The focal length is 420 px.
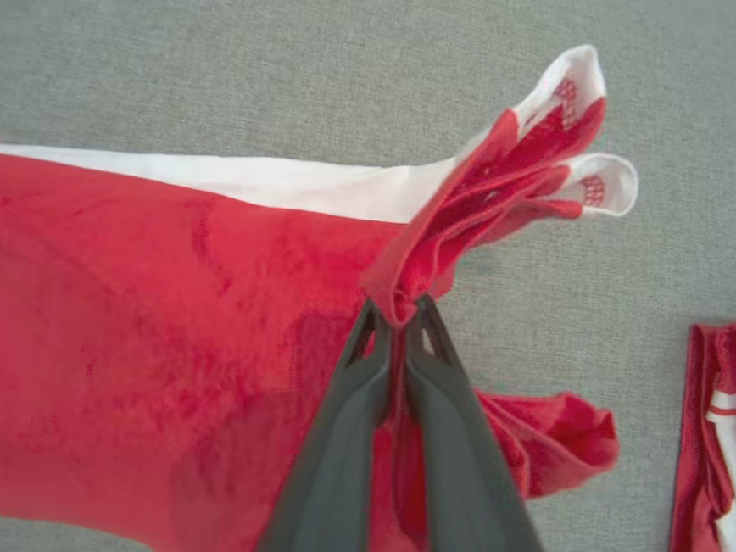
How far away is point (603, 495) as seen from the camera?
207mm

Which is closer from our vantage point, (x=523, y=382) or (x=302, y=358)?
(x=302, y=358)

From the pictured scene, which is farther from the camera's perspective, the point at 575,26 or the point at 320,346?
the point at 575,26

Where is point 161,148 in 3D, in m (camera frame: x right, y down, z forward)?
(-0.095, -0.058, 0.193)

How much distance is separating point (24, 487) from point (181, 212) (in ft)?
0.406

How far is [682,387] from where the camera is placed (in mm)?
217

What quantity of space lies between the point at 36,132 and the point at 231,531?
19.2cm

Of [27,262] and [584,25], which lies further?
[584,25]

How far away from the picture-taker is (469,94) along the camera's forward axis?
220 mm

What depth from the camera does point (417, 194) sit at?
0.633ft

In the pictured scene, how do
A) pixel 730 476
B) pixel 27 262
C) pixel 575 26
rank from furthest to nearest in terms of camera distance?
1. pixel 575 26
2. pixel 730 476
3. pixel 27 262

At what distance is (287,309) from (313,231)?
36mm

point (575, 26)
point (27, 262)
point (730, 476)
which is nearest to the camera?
point (27, 262)

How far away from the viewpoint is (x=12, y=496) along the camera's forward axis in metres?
0.163

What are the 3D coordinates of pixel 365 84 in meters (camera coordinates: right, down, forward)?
(-0.001, -0.098, 0.212)

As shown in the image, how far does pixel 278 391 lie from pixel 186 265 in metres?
0.066

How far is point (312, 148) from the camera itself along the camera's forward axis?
0.202 m

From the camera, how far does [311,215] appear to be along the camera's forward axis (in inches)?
7.45

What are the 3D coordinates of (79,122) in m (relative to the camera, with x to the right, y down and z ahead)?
(-0.131, -0.070, 0.190)

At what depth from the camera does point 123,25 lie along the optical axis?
0.656 ft

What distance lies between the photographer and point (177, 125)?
0.195 meters

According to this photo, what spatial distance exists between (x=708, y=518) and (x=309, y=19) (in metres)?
0.323

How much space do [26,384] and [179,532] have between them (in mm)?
84
